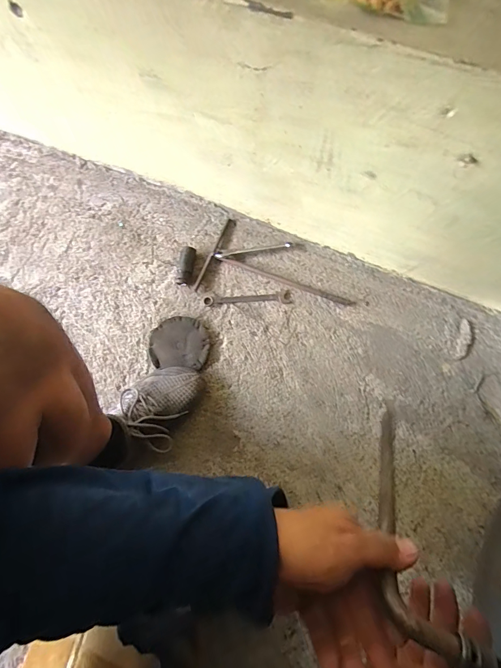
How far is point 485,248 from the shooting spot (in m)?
0.53

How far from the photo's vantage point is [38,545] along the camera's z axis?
0.889ft

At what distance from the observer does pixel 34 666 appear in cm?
62.2

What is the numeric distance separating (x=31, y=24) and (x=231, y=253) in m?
0.46

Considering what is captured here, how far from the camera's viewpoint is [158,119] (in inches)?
22.33

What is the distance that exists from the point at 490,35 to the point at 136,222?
668mm

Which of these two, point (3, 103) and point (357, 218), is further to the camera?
point (3, 103)

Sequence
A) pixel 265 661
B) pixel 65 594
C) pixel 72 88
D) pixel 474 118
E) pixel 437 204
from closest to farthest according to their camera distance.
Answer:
1. pixel 65 594
2. pixel 474 118
3. pixel 437 204
4. pixel 72 88
5. pixel 265 661

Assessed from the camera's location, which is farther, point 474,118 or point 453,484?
point 453,484

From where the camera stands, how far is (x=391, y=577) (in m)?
0.30

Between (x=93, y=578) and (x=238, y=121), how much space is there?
0.52 m

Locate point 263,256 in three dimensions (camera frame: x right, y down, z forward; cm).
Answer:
(2.7, -16.7, 74.4)

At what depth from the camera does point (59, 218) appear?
2.573ft

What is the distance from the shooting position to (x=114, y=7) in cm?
37.1

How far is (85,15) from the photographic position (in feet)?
1.32

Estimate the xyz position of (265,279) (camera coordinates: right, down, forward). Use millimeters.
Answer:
(30, -117, 738)

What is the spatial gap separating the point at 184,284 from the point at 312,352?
0.954ft

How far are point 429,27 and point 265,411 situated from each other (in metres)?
0.59

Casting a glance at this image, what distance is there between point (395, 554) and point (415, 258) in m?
0.50

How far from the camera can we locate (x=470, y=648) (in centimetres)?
26.8

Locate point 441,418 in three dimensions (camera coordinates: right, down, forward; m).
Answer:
(0.348, 0.149, 0.681)

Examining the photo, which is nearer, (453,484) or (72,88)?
(72,88)

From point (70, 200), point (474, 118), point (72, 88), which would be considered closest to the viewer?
point (474, 118)
